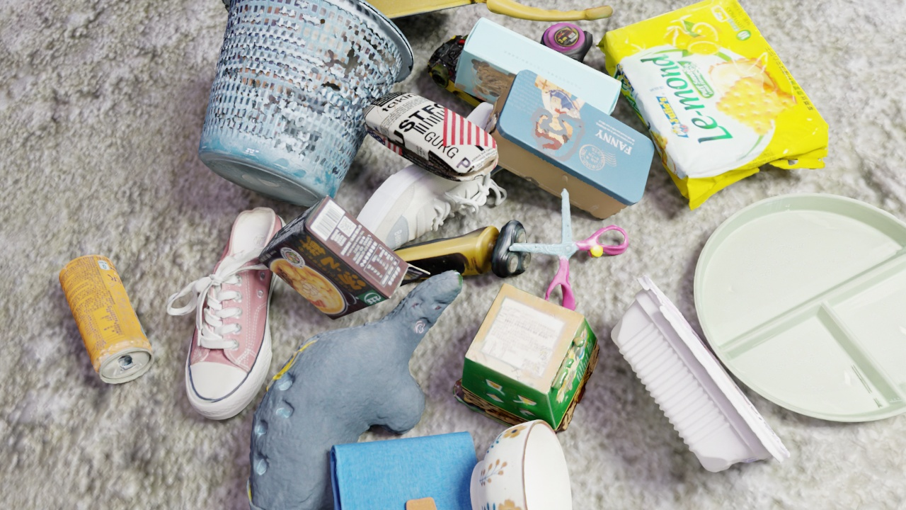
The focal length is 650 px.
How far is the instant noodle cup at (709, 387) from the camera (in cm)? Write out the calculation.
Endpoints: (637, 279), (781, 461)
True size ≈ 19.8 cm
Apparent size = √((781 - 637)² + (461 - 279)²) = 232 px
Distance = focal length × true size / apparent size = 650 × 19.8 / 232 = 55.5 cm
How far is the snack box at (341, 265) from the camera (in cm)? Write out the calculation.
Endpoints: (287, 223), (385, 299)
True size ≈ 12.0 cm
Apparent size = √((385 - 287)² + (299 - 223)²) = 124 px
Distance = focal length × true size / apparent size = 650 × 12.0 / 124 = 62.9 cm
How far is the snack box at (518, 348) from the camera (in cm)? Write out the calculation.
Endpoints: (551, 302), (502, 422)
True size ≈ 11.8 cm
Apparent size = √((551 - 502)² + (422 - 302)²) = 130 px
Distance = focal length × true size / apparent size = 650 × 11.8 / 130 = 59.0 cm
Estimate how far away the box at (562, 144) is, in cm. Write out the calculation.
Endpoints: (493, 107), (644, 191)
True size ≈ 17.9 cm
Apparent size = √((644 - 493)² + (191 - 107)²) = 173 px
Distance = focal length × true size / apparent size = 650 × 17.9 / 173 = 67.3 cm
